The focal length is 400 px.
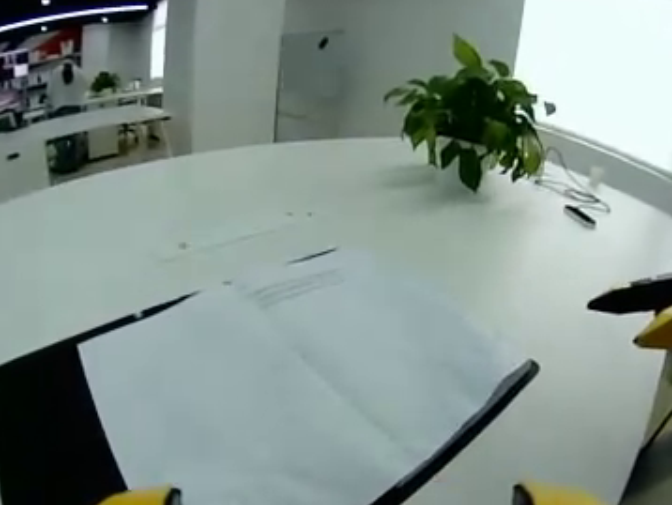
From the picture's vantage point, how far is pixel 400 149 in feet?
4.522

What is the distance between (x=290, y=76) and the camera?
351.4 cm

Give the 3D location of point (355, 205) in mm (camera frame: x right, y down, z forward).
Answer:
(37, -91, 761)

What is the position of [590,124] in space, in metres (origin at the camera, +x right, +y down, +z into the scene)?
(1.521, -0.839, 1.971)

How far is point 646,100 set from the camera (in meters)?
1.652

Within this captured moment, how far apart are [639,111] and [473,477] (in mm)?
2439

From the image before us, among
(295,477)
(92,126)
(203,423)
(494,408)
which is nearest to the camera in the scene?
(295,477)

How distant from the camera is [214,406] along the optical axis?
0.291 meters

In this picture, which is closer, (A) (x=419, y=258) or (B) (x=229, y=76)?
(A) (x=419, y=258)

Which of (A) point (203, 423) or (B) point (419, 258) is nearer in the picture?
(A) point (203, 423)

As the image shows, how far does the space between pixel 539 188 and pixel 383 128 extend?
205.4 cm

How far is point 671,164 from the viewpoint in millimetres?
1643

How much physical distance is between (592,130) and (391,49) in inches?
62.47

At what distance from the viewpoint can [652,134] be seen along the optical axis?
168.8 cm

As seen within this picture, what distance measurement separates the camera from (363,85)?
3046mm

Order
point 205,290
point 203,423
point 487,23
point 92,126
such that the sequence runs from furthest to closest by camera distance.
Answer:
point 487,23
point 92,126
point 205,290
point 203,423

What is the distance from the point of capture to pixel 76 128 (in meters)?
1.911

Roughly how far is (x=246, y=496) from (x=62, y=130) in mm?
2487

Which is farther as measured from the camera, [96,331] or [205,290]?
[205,290]

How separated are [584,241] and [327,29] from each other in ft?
10.327

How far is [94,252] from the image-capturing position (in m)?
0.521

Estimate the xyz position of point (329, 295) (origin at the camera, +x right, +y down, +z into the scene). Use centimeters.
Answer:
(-0.7, 4.8, 44.2)

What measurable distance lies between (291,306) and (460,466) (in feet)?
0.771
